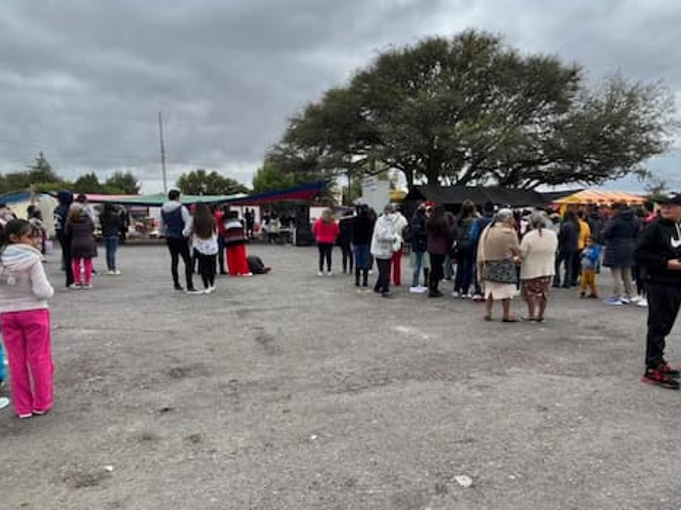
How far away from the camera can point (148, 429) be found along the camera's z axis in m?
3.82

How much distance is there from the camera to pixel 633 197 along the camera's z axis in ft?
67.6

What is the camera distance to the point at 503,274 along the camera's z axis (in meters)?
7.43

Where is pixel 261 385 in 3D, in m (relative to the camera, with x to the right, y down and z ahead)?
(-0.70, 1.19, 4.75)

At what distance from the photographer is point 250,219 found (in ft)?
98.1

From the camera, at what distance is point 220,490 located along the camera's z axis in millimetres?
2961

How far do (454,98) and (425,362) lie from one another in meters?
25.9

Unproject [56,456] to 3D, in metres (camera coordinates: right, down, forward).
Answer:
(-1.82, 1.30, 3.40)

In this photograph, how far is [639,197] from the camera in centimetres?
2046

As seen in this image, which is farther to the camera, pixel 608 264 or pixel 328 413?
pixel 608 264

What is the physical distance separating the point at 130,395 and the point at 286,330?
8.77ft

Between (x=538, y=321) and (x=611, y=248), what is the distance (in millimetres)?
2839

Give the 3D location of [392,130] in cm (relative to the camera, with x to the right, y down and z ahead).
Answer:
(298, -688, 2972)

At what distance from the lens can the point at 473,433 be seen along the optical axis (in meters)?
3.66

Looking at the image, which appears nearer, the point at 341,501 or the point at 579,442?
the point at 341,501

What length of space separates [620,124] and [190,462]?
32.0 meters

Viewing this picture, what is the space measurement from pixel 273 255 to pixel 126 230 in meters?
13.4

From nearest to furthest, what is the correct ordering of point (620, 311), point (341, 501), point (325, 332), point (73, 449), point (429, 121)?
1. point (341, 501)
2. point (73, 449)
3. point (325, 332)
4. point (620, 311)
5. point (429, 121)

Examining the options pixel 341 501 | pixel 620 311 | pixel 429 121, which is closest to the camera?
pixel 341 501

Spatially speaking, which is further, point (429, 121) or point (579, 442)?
point (429, 121)

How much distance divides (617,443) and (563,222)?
836 cm

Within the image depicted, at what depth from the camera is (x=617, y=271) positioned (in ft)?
31.1

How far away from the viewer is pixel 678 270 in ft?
15.7
